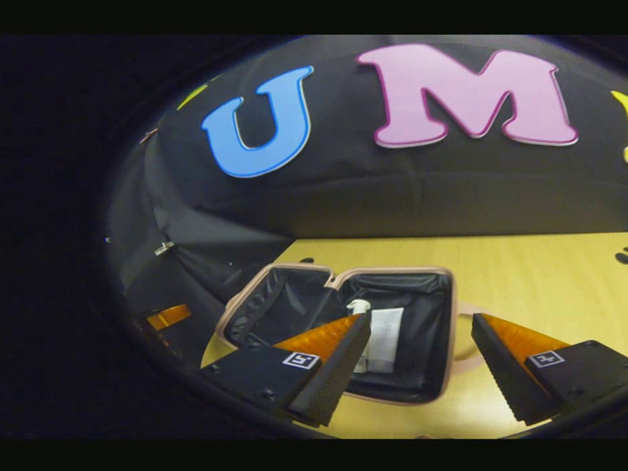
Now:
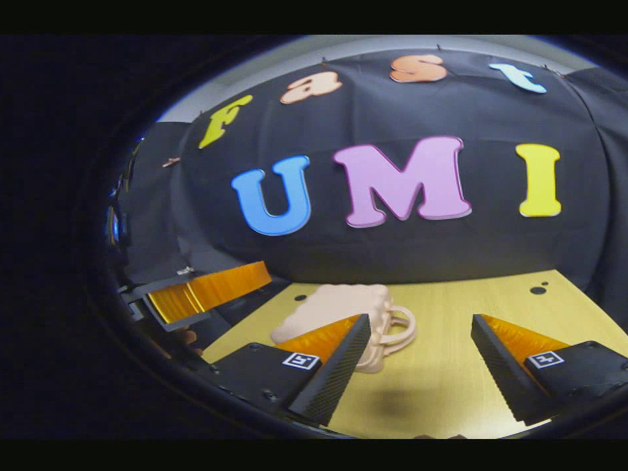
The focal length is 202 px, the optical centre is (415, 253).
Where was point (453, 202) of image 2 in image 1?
[555, 125]
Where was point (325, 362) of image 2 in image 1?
on the gripper
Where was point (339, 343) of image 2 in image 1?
on the gripper
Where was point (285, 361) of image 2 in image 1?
on the gripper
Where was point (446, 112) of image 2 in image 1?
out of view
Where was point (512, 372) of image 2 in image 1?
on the gripper
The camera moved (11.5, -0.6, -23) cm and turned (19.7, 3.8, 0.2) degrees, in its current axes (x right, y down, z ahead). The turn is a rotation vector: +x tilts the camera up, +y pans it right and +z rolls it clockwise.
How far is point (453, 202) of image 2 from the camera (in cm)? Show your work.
Match in image 1: (555, 125)
Lens distortion: too large to triangulate
Depth: about 52.2 cm
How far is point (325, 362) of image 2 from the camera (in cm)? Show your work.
Match in image 1: it moves with the camera, so can't triangulate
Depth: about 7.4 cm
